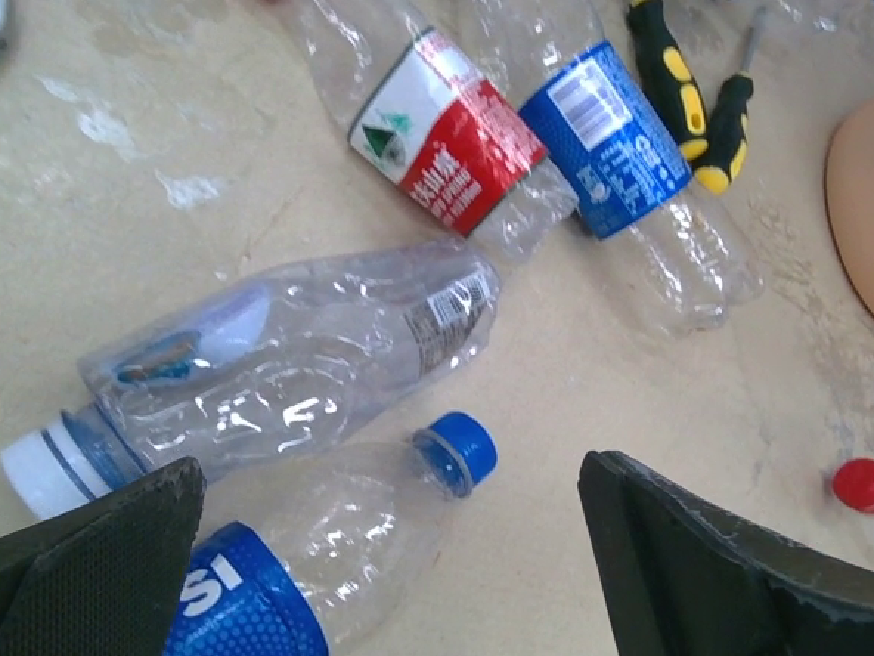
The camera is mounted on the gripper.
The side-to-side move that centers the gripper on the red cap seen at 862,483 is 26.9 centimeters to the right.
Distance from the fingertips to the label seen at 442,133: 14.3 centimeters.
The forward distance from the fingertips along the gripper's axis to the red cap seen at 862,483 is 11.9 centimeters.
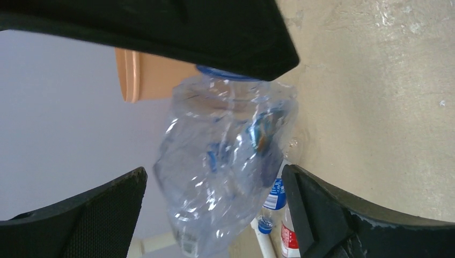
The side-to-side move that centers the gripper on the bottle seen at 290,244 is 10.1 centimeters to the right.
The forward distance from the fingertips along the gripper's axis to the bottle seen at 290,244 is 2.7 centimeters.
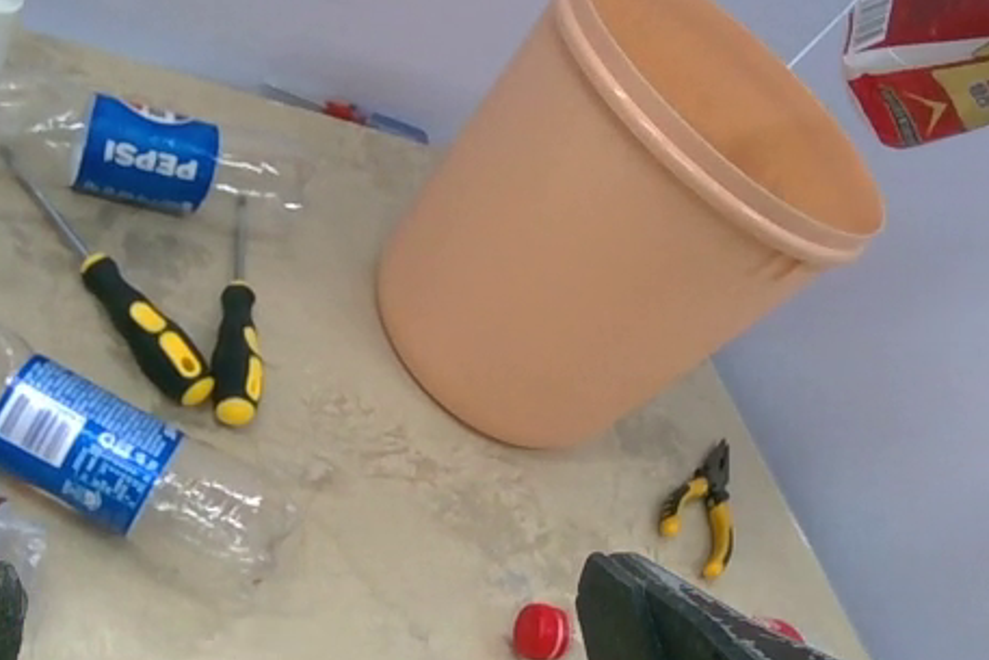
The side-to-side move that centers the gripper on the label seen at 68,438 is 12.2 centimeters to the left.
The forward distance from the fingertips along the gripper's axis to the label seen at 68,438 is 18.3 centimeters.
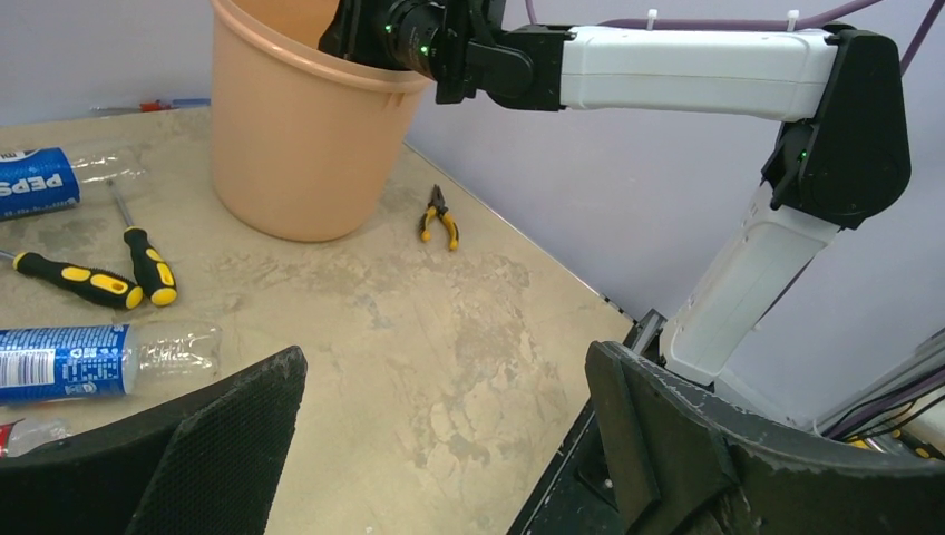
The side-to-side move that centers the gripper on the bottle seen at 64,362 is 29.2 centimeters to the left.
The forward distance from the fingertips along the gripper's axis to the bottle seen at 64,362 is 9.8 centimeters.
